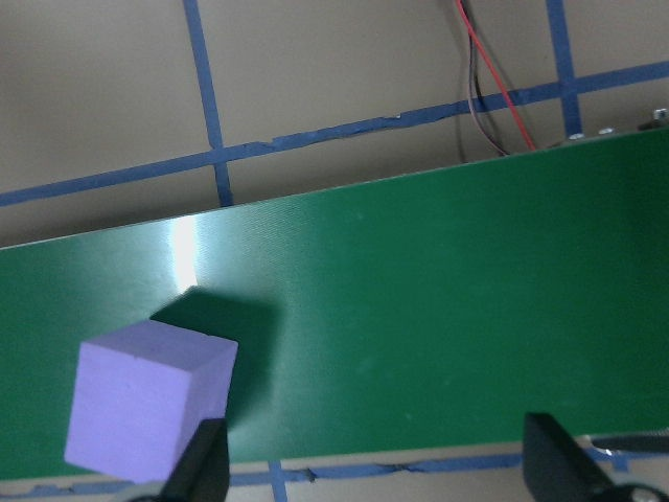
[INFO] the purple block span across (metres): 0.08
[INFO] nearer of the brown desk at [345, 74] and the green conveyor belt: green conveyor belt
